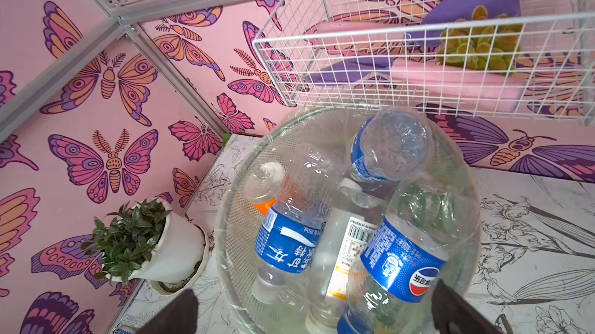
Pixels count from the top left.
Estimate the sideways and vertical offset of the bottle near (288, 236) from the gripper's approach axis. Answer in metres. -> 0.027 metres to the left, 0.075 metres down
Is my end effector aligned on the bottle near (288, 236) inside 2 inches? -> nope
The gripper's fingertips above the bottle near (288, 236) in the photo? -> nope
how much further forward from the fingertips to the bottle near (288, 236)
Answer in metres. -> 0.120 metres
